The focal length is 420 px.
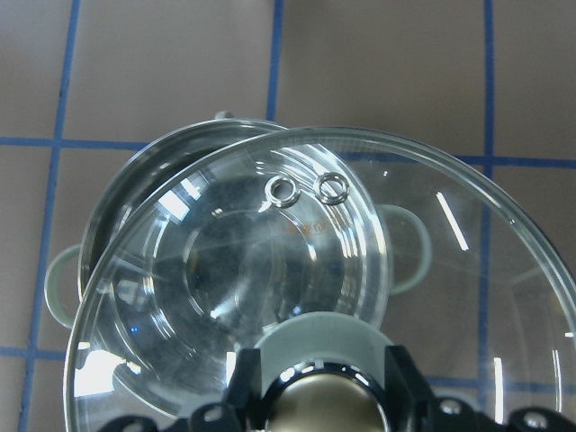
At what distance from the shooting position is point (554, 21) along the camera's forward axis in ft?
1.515

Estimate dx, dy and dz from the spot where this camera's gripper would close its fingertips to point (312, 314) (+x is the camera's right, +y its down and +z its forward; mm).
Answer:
(-3, -19, 9)

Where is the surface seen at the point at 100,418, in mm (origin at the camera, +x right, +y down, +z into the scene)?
(-95, 102, 204)

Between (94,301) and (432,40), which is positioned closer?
(94,301)

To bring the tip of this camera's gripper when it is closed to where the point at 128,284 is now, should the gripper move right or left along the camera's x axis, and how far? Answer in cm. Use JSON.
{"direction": "left", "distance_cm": 9.9}

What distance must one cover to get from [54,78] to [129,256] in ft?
1.230

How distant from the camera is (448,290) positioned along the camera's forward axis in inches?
17.25

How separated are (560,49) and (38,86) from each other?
59.7 cm

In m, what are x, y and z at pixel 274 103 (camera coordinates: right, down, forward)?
(-0.021, -0.124, 0.468)

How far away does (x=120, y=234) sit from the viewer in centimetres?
21.7

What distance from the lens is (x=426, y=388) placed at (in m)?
0.123

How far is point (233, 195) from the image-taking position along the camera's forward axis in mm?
234

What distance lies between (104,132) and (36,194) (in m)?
0.104

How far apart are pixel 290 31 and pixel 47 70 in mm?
289

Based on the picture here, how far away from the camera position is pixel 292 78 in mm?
470

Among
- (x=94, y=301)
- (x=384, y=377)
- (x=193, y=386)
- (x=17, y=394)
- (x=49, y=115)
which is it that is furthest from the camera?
(x=49, y=115)

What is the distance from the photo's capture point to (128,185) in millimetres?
341

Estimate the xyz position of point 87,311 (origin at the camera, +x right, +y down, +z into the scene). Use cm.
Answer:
(-10.3, 4.9, 20.8)

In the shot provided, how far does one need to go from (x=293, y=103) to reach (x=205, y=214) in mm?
267

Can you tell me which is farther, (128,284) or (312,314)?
(128,284)

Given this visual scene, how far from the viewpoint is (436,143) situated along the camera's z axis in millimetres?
453

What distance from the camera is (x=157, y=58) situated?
482 mm

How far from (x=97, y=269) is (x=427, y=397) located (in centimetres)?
16.8

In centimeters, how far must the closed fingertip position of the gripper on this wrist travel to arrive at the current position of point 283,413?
2.6

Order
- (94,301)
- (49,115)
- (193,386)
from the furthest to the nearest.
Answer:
(49,115), (193,386), (94,301)

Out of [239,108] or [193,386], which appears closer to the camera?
[193,386]

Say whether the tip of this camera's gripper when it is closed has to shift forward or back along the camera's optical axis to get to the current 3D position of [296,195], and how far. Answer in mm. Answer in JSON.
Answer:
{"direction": "forward", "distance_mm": 75}
